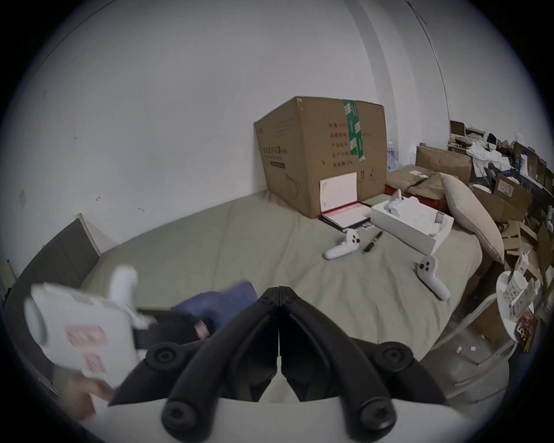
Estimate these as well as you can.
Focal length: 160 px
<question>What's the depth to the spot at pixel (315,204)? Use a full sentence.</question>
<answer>The z-distance from the camera to the spot at pixel (315,204) is 659 mm.</answer>
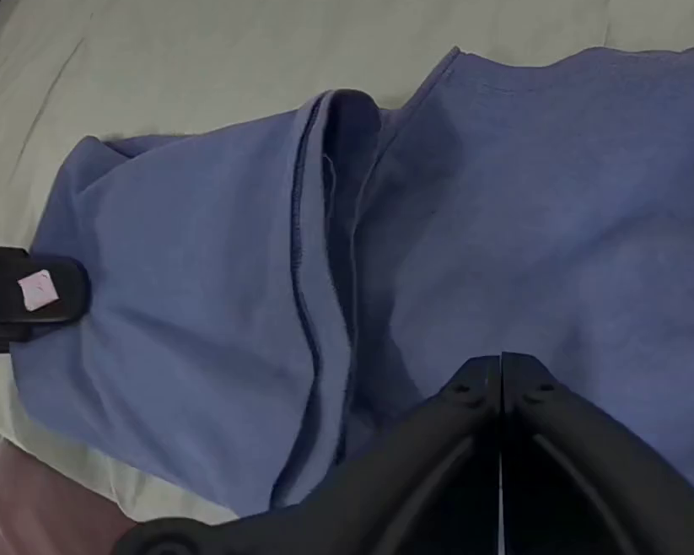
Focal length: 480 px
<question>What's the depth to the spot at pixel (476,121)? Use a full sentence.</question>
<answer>The z-distance from the camera to the spot at pixel (476,121) is 185 mm.</answer>
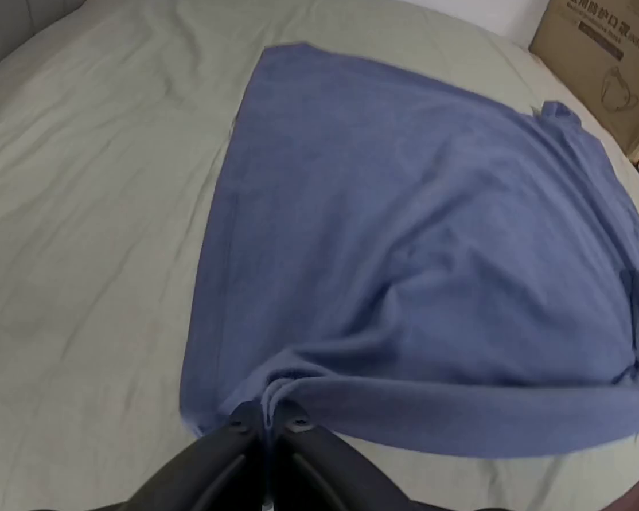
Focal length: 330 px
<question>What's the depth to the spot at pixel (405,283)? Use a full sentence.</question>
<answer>The z-distance from the camera to the spot at pixel (405,283) is 206 mm.</answer>
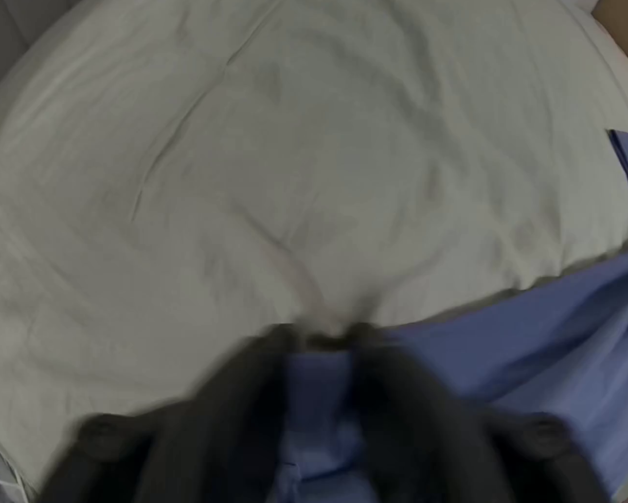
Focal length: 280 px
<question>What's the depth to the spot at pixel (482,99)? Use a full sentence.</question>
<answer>The z-distance from the camera to the spot at pixel (482,99) is 148 mm.</answer>
